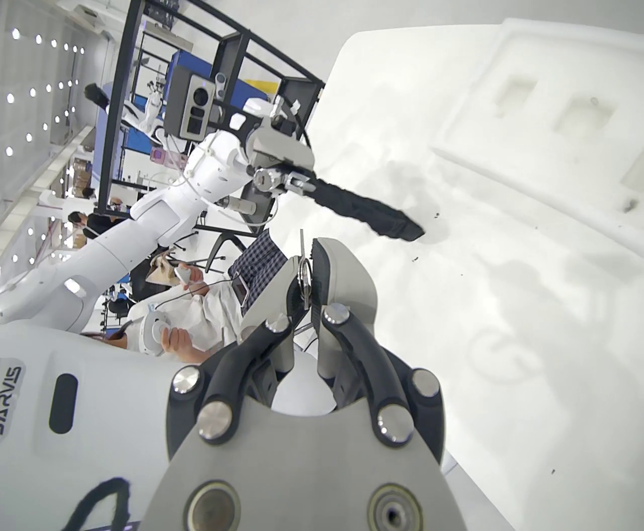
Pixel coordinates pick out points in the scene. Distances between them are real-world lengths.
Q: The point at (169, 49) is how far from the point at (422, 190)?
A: 5.902 meters
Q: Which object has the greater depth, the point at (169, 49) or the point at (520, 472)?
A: The point at (169, 49)
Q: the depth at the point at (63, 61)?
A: 3.664 meters
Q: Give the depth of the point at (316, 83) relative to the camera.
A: 0.988 meters
